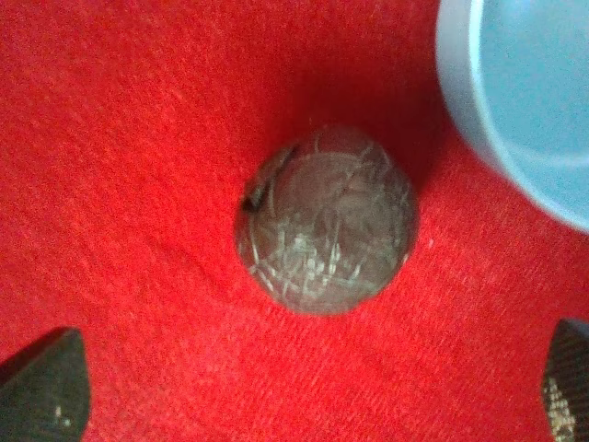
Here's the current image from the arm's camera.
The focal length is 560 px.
Point column 459, row 119 or the fruit @ column 324, row 222, farther from camera?
A. the fruit @ column 324, row 222
B. point column 459, row 119
B. point column 459, row 119
how far between point column 445, row 98 and the fruit @ column 324, row 222
A. 123 mm
B. 68 mm
B. 68 mm
What's the camera depth reading for point column 506, row 36?
A. 128 mm
B. 192 mm
B. 192 mm
What is the true 3D distance from point column 506, row 36 to point column 276, row 187?
A. 155 mm
B. 98 mm
C. 244 mm
B. 98 mm
